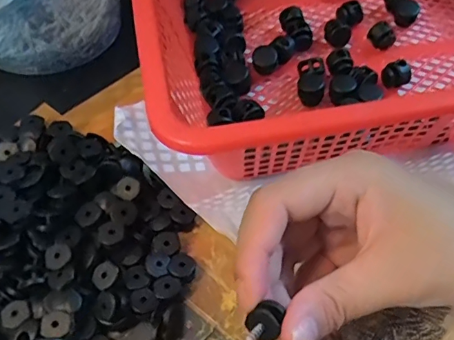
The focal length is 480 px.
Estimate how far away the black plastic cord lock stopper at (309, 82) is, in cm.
30.4
